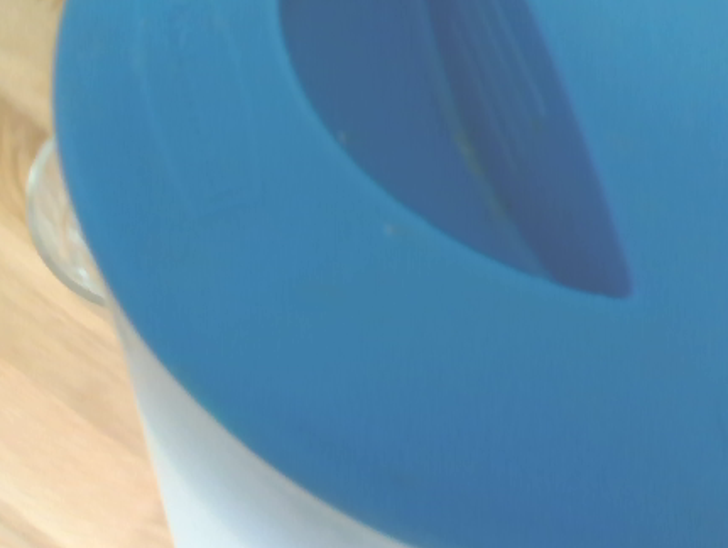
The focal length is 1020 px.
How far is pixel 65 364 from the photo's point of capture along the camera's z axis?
1.657 feet

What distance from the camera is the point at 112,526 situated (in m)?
0.49

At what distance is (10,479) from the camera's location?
491mm

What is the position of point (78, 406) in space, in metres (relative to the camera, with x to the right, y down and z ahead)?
(-0.138, 0.064, 0.502)

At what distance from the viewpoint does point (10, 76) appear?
21.00 inches

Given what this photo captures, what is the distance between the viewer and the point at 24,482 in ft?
1.61

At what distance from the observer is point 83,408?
0.50 m

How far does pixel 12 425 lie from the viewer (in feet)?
1.63

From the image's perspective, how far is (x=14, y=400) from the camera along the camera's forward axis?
1.635 ft

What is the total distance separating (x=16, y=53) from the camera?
53.7cm
